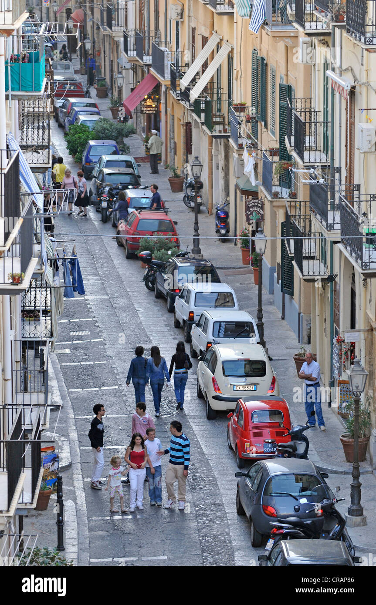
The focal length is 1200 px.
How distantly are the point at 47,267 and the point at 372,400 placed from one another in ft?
20.4

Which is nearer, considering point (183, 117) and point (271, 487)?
point (271, 487)

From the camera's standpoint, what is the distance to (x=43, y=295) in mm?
21656

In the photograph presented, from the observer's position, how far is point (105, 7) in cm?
7006

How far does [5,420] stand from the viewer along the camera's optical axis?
1435 cm

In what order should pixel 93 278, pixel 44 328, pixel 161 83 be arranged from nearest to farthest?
1. pixel 44 328
2. pixel 93 278
3. pixel 161 83

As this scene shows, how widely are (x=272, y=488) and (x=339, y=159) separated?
8631 mm

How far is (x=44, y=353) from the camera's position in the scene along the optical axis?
1981 centimetres

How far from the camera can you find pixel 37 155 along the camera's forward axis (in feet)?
80.1

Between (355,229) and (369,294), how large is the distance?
1.83m

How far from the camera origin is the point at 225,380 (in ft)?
74.4

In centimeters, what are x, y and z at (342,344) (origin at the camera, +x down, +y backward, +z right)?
(79, -2264, 291)

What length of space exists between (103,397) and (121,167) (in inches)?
802

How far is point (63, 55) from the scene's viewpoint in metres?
79.9

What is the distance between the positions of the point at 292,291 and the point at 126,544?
11581mm

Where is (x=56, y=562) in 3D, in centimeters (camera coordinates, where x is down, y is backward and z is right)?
(319, -1472, -161)

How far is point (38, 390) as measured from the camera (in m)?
17.7

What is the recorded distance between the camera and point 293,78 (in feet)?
93.7

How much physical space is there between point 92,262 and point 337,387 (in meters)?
14.0

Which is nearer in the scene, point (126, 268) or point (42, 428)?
point (42, 428)

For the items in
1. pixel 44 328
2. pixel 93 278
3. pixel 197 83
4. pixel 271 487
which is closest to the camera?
pixel 271 487

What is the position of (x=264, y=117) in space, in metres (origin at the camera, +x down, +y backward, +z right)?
(-5.19, -33.56, 2.13)

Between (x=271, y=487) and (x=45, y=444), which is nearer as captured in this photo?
(x=271, y=487)
